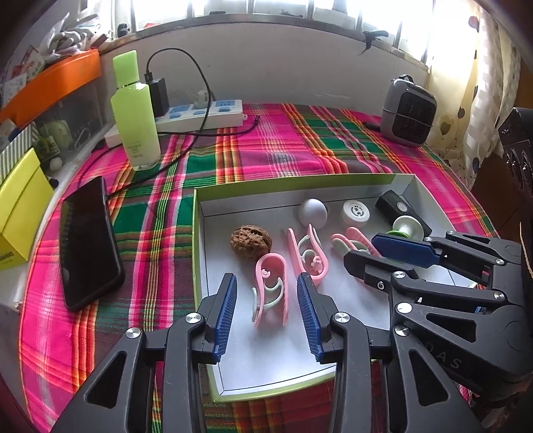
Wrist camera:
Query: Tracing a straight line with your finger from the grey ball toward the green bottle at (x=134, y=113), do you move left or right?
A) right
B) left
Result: B)
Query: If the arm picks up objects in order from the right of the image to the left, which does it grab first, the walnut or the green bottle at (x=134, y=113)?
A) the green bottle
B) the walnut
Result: B)
